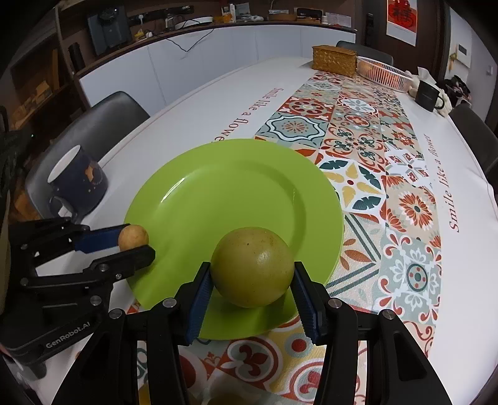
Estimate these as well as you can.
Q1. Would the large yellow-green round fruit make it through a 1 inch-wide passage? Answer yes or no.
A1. No

